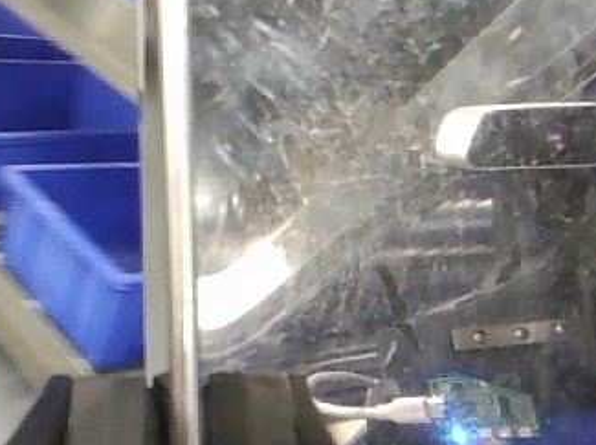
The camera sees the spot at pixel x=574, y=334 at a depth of 21 cm.
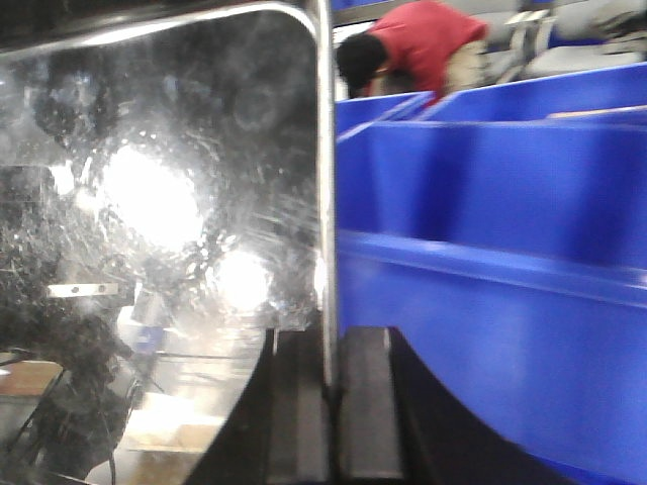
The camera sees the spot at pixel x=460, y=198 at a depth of 69 cm.
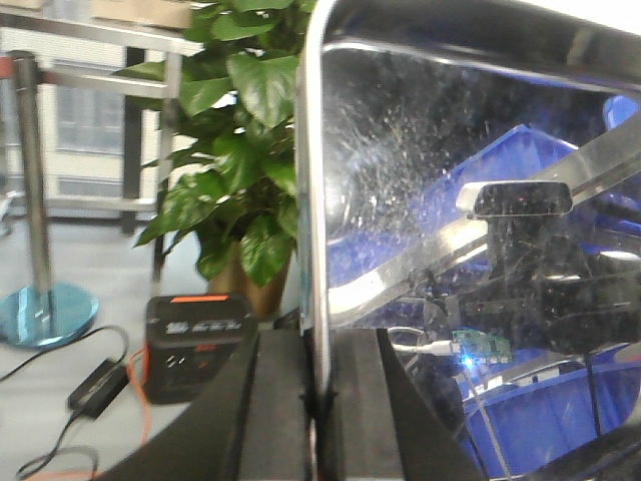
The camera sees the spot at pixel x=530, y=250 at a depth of 19 cm.
